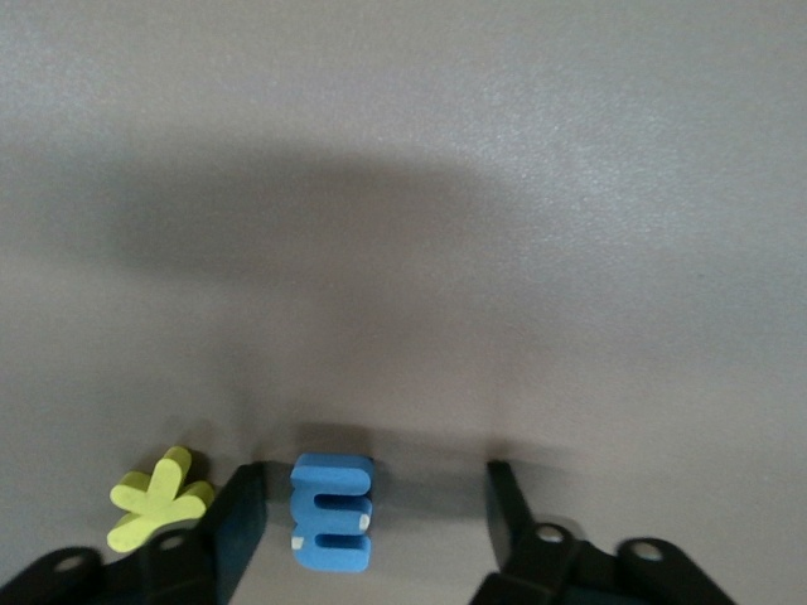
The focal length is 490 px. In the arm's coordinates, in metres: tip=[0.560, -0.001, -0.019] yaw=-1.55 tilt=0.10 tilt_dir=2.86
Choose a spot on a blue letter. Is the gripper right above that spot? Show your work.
Blue letter: at (332, 509)
Spot straight below the gripper: (374, 482)
Offset right in the image ≈ -0.011 m
Offset up in the image ≈ 0.001 m
Image right, in the arm's axes = (cos(yaw), sin(yaw)) = (cos(-1.55), sin(-1.55)) = (0.021, -1.000)
Image up, in the arm's axes = (-sin(yaw), cos(yaw)) = (1.000, 0.021)
Move = offset right · image right + offset up · image up = -0.011 · (0.021, -1.000) + 0.001 · (1.000, 0.021) = (0.001, 0.011) m
New position = tip + move = (0.560, -0.001) + (0.001, 0.011) = (0.561, 0.010) m
Length of the move = √(0.001² + 0.011²) = 0.011 m
Lined up (within 0.02 m)? 0.011 < 0.02, so yes
